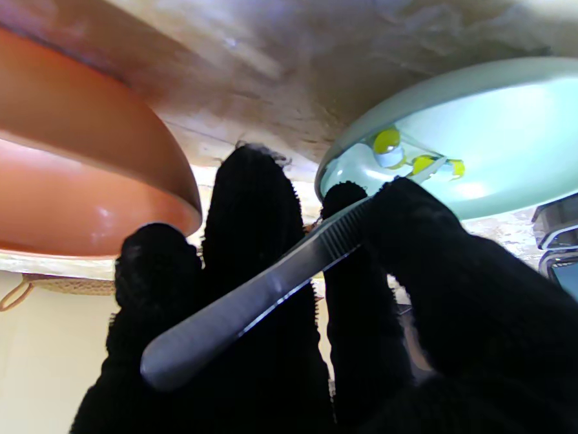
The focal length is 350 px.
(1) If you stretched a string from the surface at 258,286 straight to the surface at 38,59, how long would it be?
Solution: 0.067m
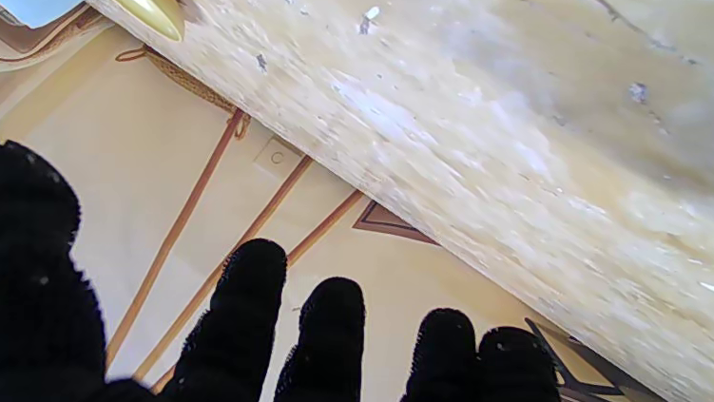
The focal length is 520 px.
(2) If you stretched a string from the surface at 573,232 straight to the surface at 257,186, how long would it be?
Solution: 0.395m
